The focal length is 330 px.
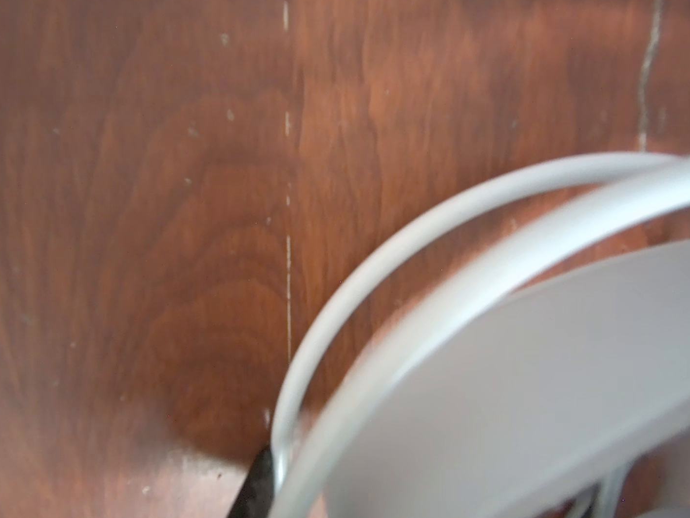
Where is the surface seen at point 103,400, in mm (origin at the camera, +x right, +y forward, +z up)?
(-60, 75, -33)

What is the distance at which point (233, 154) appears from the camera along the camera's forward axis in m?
0.071

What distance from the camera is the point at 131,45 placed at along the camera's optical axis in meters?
0.062

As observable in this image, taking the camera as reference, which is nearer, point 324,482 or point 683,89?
point 324,482

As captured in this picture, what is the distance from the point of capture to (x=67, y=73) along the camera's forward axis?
5.9cm

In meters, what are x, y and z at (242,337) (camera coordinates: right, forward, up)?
(-0.027, 0.081, -0.019)

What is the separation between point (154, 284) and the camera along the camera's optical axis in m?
0.072

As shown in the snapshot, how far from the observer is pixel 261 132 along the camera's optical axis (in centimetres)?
7.2

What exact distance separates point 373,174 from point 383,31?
0.028 metres

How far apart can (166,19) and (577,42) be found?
0.095 meters

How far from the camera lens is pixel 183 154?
0.068 meters

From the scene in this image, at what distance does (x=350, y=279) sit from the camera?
0.086 m

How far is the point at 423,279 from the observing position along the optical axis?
0.093 m

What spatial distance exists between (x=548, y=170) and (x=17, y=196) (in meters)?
0.124

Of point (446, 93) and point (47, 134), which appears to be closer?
point (47, 134)

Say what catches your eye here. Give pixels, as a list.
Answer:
- white headphones [537,375]

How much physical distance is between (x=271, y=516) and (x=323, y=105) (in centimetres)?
8.6
